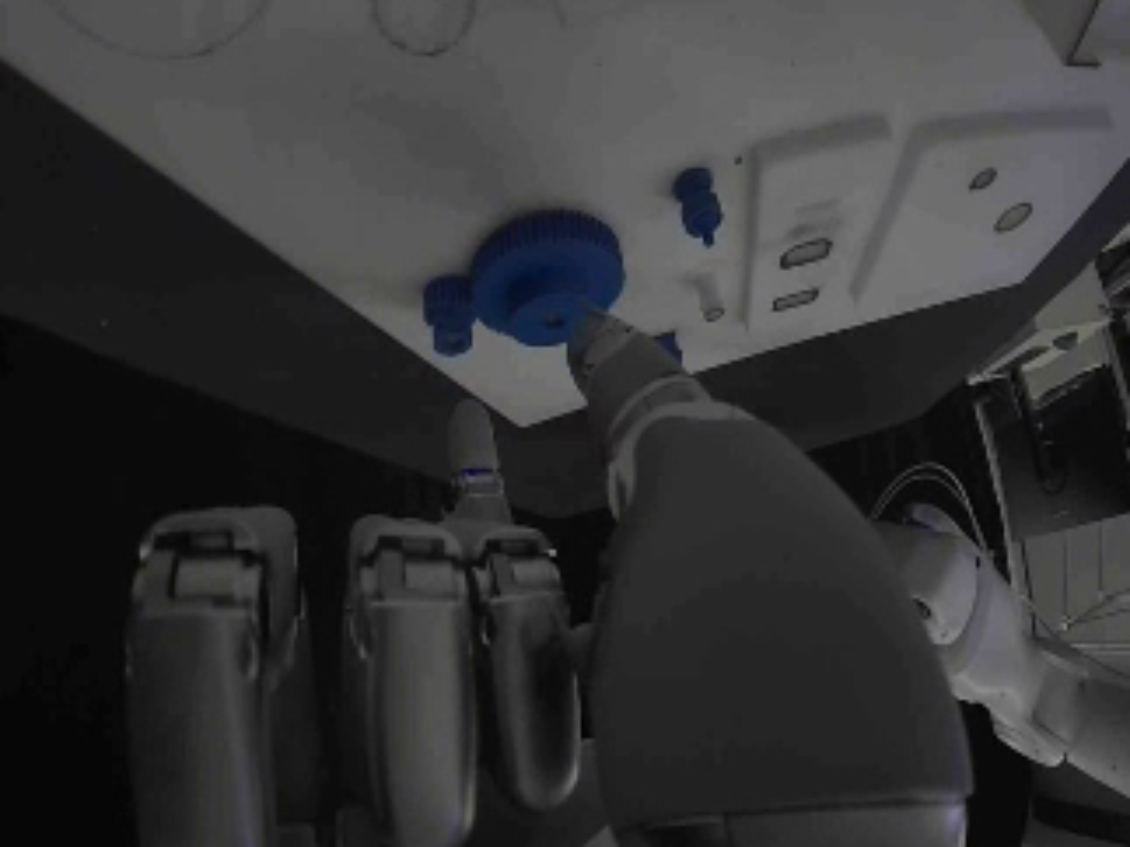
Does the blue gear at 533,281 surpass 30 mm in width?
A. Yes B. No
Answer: A. Yes
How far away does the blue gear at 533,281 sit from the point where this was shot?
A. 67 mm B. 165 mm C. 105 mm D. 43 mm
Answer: B. 165 mm
